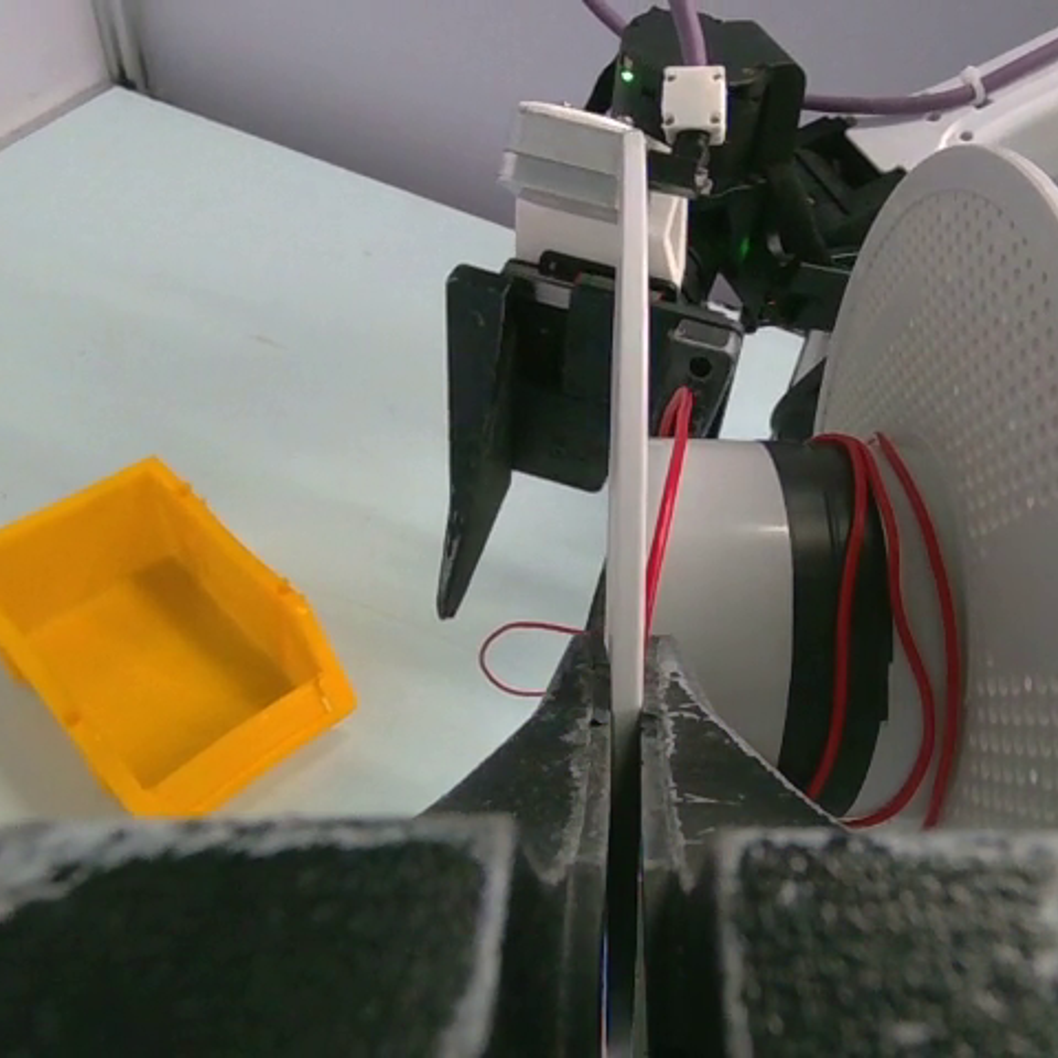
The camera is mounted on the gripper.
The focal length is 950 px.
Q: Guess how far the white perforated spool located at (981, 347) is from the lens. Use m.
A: around 0.157 m
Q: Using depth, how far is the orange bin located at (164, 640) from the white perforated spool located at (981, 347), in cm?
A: around 52.0 cm
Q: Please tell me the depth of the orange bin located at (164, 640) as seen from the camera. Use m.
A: around 0.546 m
